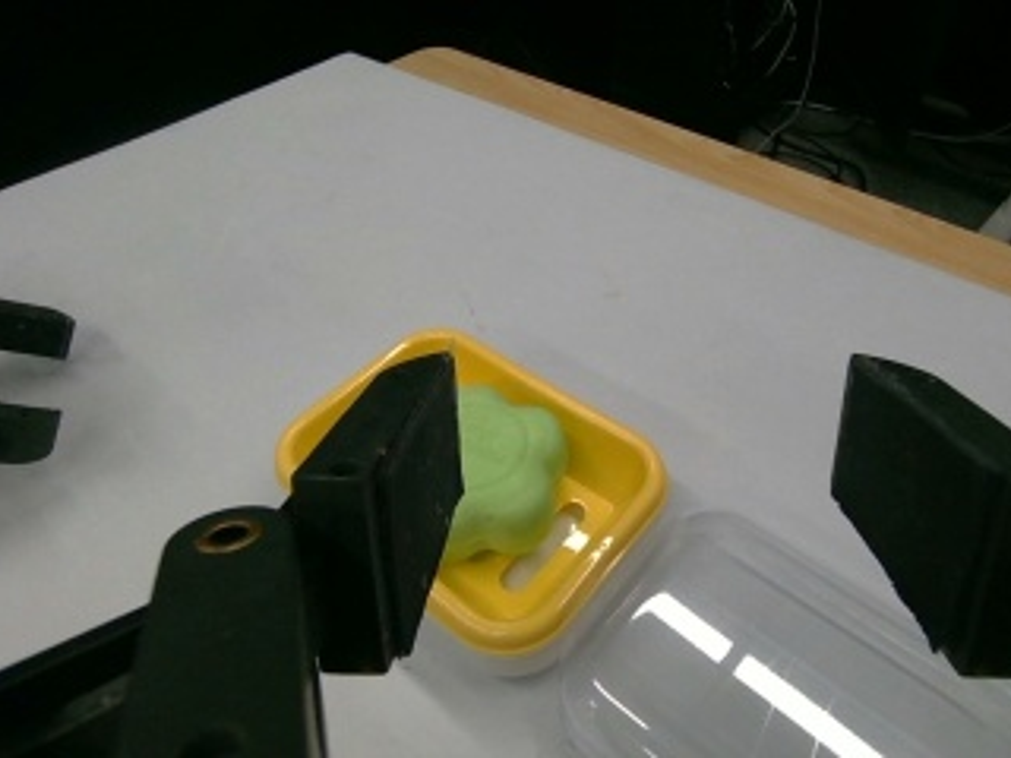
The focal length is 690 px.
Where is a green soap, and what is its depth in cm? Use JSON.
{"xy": [513, 446], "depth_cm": 23.6}
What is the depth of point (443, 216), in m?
0.41
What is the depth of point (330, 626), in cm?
7.2
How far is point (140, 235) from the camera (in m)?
0.41
